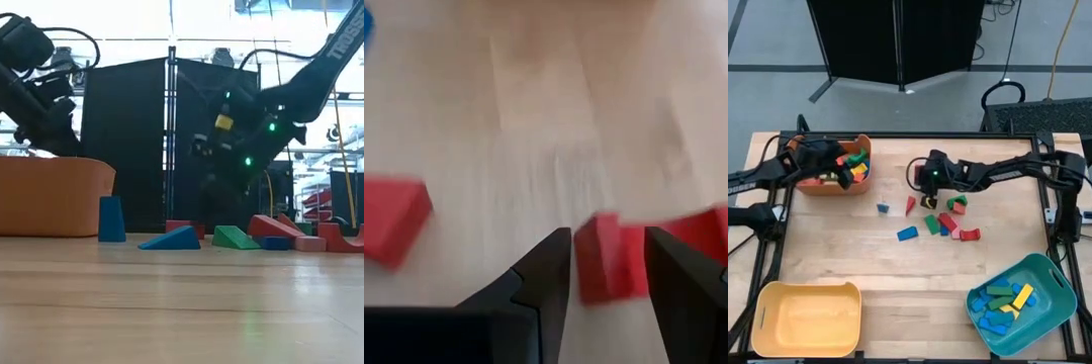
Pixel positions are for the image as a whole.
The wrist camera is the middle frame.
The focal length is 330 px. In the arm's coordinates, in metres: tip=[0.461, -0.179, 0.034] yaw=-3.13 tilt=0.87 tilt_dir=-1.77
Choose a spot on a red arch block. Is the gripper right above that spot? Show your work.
Red arch block: at (633, 261)
Where the gripper would land: (604, 241)
Gap right in the image ≈ 0.013 m
Gap up in the image ≈ -0.005 m
Image right, in the arm's axes = (cos(yaw), sin(yaw)) = (cos(-3.13), sin(-3.13)) = (-1.000, -0.012)
Image up, in the arm's axes = (-sin(yaw), cos(yaw)) = (0.012, -1.000)
Move = gap right × image right + gap up × image up = 0.013 × (-1.000, -0.012) + (-0.005) × (0.012, -1.000) = (-0.013, 0.005) m
New position = tip + move = (0.461, -0.179) + (-0.013, 0.005) = (0.448, -0.174) m
Length of the move = √((-0.013)² + 0.005²) = 0.014 m
Lined up (within 0.02 m)? 0.014 < 0.02, so yes
